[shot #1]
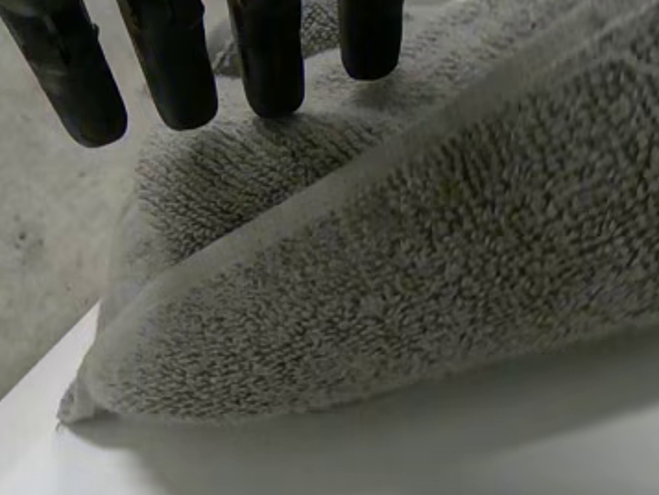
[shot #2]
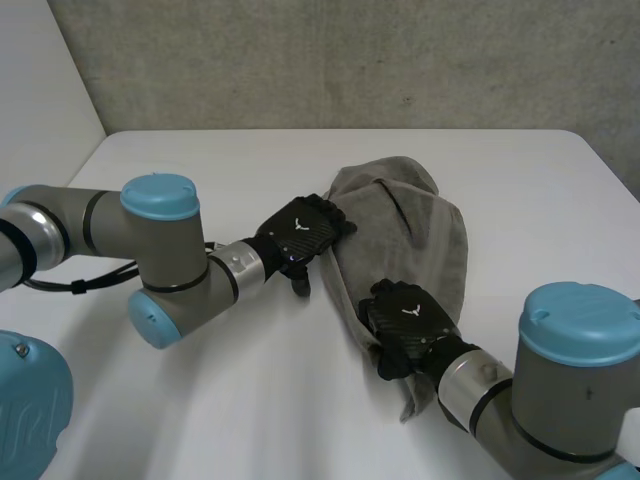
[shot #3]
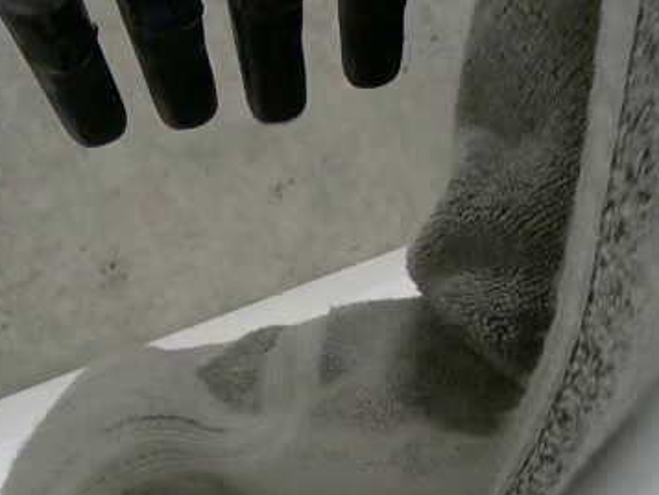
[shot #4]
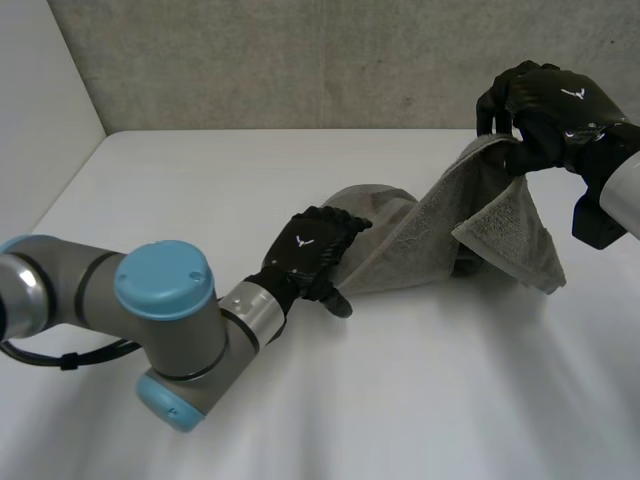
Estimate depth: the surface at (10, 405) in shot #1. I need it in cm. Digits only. 53.1
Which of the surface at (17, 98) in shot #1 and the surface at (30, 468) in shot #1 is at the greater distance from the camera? surface at (17, 98) in shot #1
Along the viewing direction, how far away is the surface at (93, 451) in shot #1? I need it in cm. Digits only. 36.0
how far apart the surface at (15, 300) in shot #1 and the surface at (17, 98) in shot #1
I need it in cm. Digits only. 17.1
